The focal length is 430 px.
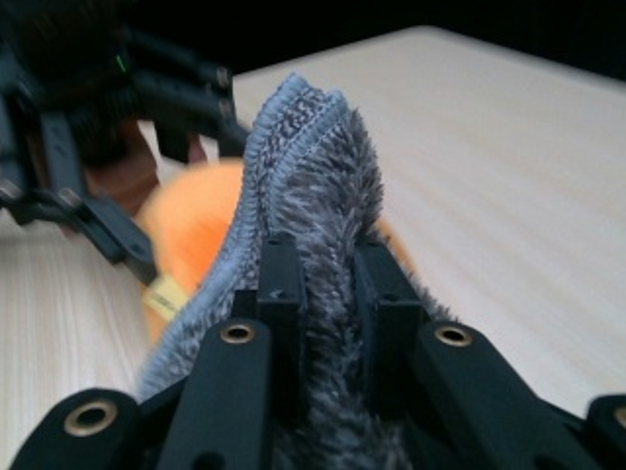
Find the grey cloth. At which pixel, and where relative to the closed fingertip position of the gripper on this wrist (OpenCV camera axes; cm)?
(313, 185), offset (0.1, -1.9, -1.9)

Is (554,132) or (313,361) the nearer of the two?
(313,361)

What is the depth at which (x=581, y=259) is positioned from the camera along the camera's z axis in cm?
27.3

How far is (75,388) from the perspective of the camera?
215 mm

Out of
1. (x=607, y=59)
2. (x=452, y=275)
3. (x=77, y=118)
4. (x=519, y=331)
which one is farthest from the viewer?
(x=607, y=59)

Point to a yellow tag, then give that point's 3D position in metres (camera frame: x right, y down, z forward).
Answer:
(169, 294), at (-0.047, 0.019, 0.135)

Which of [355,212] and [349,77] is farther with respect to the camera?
[349,77]

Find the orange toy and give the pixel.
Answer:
(190, 222)

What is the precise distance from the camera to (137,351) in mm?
232

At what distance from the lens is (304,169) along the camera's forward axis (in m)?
0.093

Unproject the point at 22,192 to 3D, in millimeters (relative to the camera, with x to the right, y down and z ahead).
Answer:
(-110, -16, 151)

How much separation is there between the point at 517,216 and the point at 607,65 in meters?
1.356

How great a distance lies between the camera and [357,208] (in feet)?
0.323

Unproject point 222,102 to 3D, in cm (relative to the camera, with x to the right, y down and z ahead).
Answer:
(-4.2, -6.1, 19.3)

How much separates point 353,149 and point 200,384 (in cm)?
6.1

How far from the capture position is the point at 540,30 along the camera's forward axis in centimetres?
135.7

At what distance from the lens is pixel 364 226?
100mm

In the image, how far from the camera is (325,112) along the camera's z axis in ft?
0.314

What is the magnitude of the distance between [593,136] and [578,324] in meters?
0.221

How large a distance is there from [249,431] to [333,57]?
0.583 meters
